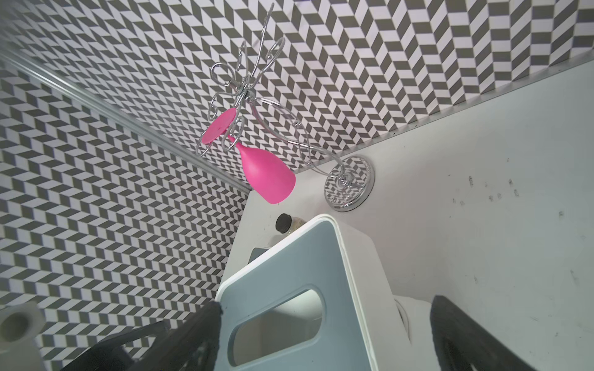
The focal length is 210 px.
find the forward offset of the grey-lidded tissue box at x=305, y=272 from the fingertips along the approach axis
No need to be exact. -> 0.07 meters
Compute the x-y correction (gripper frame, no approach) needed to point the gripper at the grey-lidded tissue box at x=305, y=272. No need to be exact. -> left 0.01 meters; down 0.05 meters
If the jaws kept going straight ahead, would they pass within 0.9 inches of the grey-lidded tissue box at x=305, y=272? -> no
